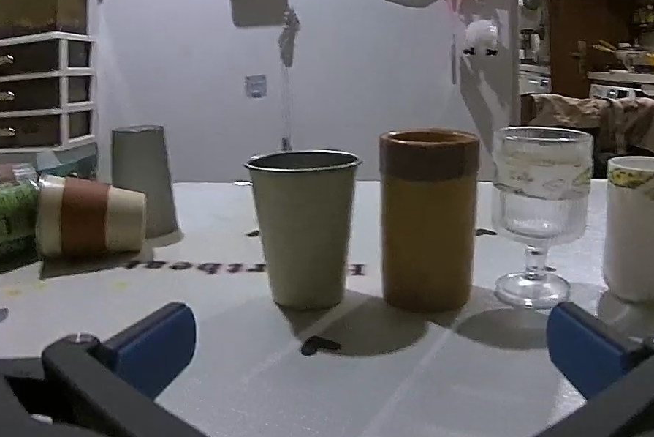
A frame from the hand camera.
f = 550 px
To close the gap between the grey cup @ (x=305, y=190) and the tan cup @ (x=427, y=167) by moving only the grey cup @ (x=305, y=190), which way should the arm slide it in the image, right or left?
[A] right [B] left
[A]
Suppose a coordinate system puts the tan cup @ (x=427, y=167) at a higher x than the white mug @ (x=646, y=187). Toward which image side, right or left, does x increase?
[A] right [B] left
[B]
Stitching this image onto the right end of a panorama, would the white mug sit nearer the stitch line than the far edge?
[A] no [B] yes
[A]
